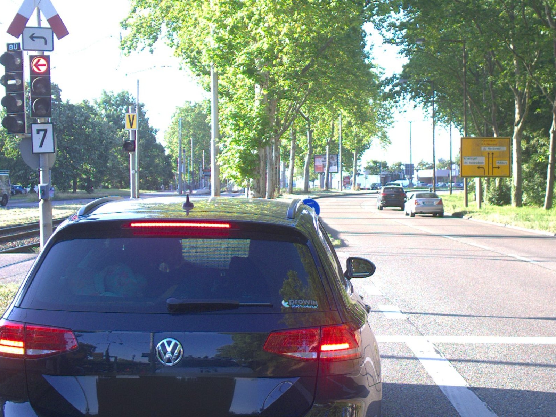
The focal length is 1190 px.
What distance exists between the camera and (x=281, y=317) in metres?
4.79

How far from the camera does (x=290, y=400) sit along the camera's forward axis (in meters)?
4.76

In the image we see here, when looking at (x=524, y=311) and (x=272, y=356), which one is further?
(x=524, y=311)

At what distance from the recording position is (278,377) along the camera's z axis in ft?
15.6

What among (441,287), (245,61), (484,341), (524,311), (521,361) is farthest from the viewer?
(245,61)

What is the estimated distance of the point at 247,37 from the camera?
134 ft

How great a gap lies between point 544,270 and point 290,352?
18075mm

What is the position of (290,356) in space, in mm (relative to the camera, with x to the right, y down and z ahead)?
(50, 590, 4780)

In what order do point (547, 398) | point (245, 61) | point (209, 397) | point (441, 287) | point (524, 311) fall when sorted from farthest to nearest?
1. point (245, 61)
2. point (441, 287)
3. point (524, 311)
4. point (547, 398)
5. point (209, 397)

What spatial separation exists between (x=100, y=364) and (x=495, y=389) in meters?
5.02

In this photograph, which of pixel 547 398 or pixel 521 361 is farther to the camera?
pixel 521 361

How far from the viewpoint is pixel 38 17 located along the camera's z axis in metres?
15.4

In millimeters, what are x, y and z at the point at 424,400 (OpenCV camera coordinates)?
(1049, 1369, 8549)

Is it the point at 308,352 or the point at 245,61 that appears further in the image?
the point at 245,61

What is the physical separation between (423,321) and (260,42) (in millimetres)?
29180

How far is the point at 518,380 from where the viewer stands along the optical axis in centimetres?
948

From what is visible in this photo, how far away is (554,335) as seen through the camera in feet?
40.7

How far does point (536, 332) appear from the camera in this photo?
12.6 m

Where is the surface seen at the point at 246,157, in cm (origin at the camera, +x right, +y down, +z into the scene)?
(-109, -175, 4100)

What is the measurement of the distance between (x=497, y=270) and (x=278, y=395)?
17.8m

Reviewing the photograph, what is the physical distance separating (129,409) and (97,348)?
0.89 feet

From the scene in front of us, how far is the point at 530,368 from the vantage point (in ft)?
33.3

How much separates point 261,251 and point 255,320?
1.47 feet
